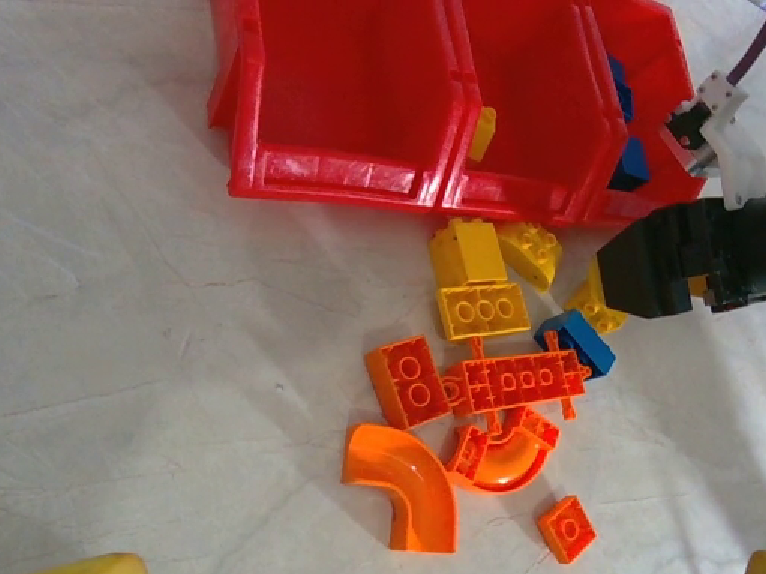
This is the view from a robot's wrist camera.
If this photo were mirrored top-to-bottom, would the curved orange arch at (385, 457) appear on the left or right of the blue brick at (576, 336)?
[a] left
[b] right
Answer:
a
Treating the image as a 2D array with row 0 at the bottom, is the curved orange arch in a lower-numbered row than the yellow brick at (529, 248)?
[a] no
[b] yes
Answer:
b
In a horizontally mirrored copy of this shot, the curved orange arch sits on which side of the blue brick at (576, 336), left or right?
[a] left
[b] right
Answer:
b
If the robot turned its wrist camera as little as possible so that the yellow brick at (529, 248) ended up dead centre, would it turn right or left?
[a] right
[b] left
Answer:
a
